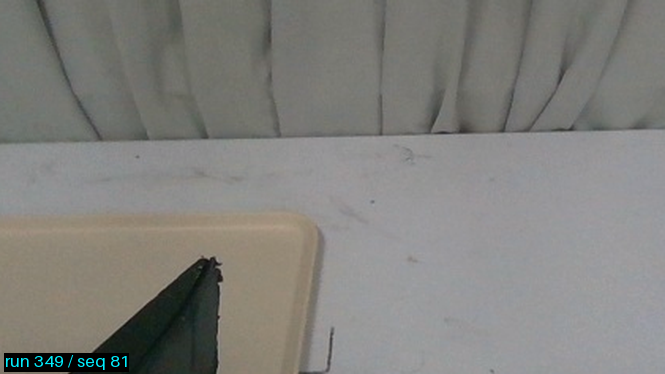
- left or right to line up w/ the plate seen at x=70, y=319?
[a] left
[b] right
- [a]
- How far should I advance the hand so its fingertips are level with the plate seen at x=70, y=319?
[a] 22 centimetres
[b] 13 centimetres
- [a]
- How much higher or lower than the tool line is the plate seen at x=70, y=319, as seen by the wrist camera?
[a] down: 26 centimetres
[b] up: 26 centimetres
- [a]
